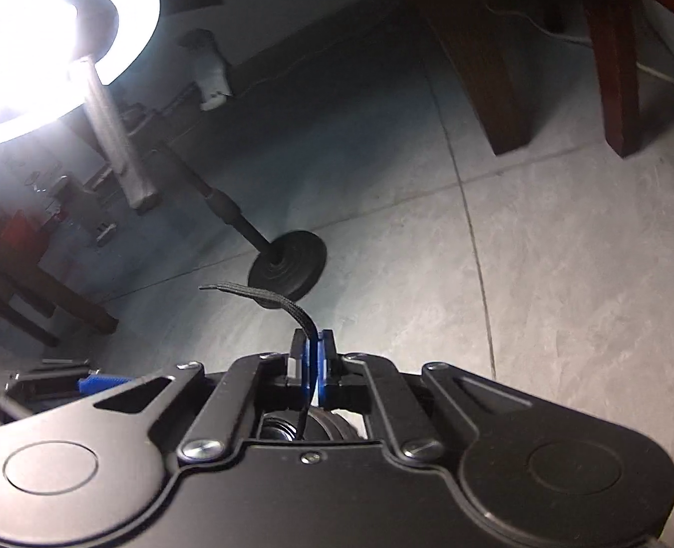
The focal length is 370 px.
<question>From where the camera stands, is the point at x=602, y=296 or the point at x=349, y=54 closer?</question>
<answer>In the comparison between the point at x=602, y=296 and the point at x=349, y=54, the closer to the camera is the point at x=602, y=296.</answer>
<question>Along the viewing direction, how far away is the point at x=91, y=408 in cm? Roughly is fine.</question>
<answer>The point at x=91, y=408 sits 6 cm from the camera.</answer>
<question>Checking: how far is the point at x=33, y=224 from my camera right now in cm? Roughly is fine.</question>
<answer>The camera is separated from the point at x=33, y=224 by 173 cm.</answer>
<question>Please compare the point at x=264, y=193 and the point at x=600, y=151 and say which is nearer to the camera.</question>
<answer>When the point at x=264, y=193 and the point at x=600, y=151 are compared by distance to the camera, the closer is the point at x=600, y=151.</answer>
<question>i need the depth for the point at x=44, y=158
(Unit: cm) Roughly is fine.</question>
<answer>The estimated depth of the point at x=44, y=158 from the camera is 139 cm.</answer>
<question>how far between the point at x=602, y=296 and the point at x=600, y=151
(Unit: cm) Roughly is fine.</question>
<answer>The Euclidean distance from the point at x=602, y=296 to the point at x=600, y=151 measures 18 cm.</answer>
